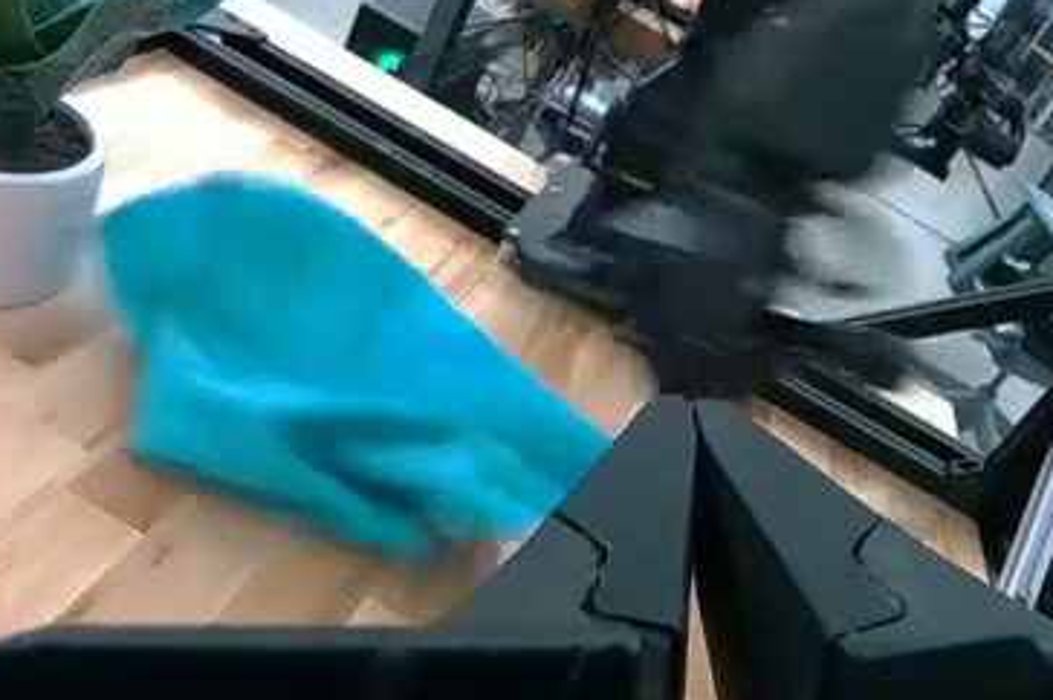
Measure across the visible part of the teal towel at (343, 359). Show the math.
Actual span ≈ 13.7 cm
Edges: (285, 507), (388, 247)
Apparent span = √((388 − 285)² + (507 − 247)²) = 280 px
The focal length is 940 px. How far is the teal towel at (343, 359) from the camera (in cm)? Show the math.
Depth = focal length × actual span / apparent span = 940 × 13.7 / 280 = 46.0 cm
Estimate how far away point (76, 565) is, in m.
0.36
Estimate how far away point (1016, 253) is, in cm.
233.6
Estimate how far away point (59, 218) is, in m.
0.44
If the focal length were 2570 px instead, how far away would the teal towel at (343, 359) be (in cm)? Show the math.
Depth = focal length × actual span / apparent span = 2570 × 13.7 / 280 = 125.7 cm
